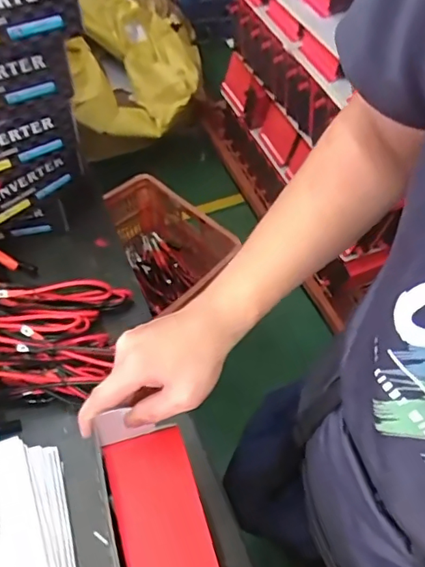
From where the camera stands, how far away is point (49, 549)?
20.27 inches

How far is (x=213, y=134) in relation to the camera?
78.95 inches

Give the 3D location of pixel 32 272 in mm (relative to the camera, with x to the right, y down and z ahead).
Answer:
(-281, -13, 799)

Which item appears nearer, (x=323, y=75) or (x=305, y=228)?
(x=305, y=228)

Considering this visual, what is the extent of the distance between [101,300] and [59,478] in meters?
0.264

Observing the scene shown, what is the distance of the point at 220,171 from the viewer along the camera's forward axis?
2.258m

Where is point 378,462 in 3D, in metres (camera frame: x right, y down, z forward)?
(0.115, 0.125, 0.351)

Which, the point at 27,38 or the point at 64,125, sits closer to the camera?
the point at 27,38

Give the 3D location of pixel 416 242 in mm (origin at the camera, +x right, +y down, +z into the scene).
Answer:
(109, -20, 286)

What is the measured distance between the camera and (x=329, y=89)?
127.0 cm

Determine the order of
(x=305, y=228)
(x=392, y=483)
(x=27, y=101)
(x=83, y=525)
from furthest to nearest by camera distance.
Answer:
(x=27, y=101) > (x=83, y=525) > (x=305, y=228) > (x=392, y=483)

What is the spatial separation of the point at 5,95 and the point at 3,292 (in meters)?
0.251

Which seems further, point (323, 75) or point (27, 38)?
point (323, 75)

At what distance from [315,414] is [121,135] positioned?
1831mm

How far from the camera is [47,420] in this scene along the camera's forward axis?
26.46 inches

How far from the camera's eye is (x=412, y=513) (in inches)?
13.26

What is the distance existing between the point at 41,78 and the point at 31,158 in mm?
109

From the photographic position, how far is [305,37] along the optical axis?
55.02 inches

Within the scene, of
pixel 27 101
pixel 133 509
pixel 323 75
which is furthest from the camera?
pixel 323 75

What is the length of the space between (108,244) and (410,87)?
2.034 feet

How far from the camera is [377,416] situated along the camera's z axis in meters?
0.330

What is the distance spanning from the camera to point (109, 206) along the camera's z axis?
163.8 centimetres

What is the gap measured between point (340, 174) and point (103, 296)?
0.427 m
